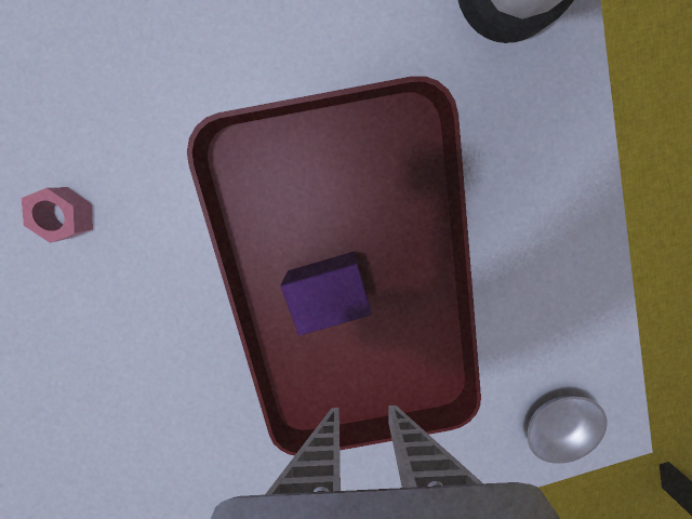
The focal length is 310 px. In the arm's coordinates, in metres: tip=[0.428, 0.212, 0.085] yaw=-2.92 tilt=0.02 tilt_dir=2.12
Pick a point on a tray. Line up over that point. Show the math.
Tray: pixel (331, 204)
Spot straight below the gripper: (351, 315)
Gap right in the picture ≈ -0.014 m
Gap up in the picture ≈ 0.085 m
Picture right, in the arm's axes = (cos(yaw), sin(yaw)) = (cos(-2.92), sin(-2.92)) = (-0.976, -0.220)
Picture up, in the arm's axes = (-sin(yaw), cos(yaw)) = (0.220, -0.976)
Move = gap right * picture right + gap up * picture up = -0.014 * (-0.976, -0.220) + 0.085 * (0.220, -0.976) = (0.032, -0.080) m
Goal = tip + move = (0.428, 0.212) + (0.032, -0.080) = (0.460, 0.132) m
Distance to move = sqrt(0.032^2 + (-0.080)^2) = 0.086 m
Lined up before moving (within 0.02 m)? 0.086 >= 0.02, so no
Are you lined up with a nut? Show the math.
Nut: pixel (47, 218)
Spot straight below the gripper: (351, 315)
Gap right in the picture ≈ -0.251 m
Gap up in the picture ≈ 0.080 m
Picture right, in the arm's axes = (cos(yaw), sin(yaw)) = (cos(-2.92), sin(-2.92)) = (-0.976, -0.220)
Picture up, in the arm's axes = (-sin(yaw), cos(yaw)) = (0.220, -0.976)
Move = gap right * picture right + gap up * picture up = -0.251 * (-0.976, -0.220) + 0.080 * (0.220, -0.976) = (0.263, -0.023) m
Goal = tip + move = (0.428, 0.212) + (0.263, -0.023) = (0.691, 0.189) m
Distance to move = sqrt(0.263^2 + (-0.023)^2) = 0.264 m
Lined up (within 0.02 m)? 0.264 >= 0.02, so no
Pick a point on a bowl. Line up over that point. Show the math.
Bowl: pixel (566, 429)
Spot straight below the gripper: (351, 315)
Gap right in the picture ≈ 0.236 m
Gap up in the picture ≈ -0.165 m
Picture right, in the arm's axes = (cos(yaw), sin(yaw)) = (cos(-2.92), sin(-2.92)) = (-0.976, -0.220)
Picture up, in the arm's axes = (-sin(yaw), cos(yaw)) = (0.220, -0.976)
Move = gap right * picture right + gap up * picture up = 0.236 * (-0.976, -0.220) + (-0.165) * (0.220, -0.976) = (-0.267, 0.109) m
Goal = tip + move = (0.428, 0.212) + (-0.267, 0.109) = (0.161, 0.321) m
Distance to move = sqrt((-0.267)^2 + 0.109^2) = 0.288 m
Lined up before moving (within 0.02 m)? 0.288 >= 0.02, so no
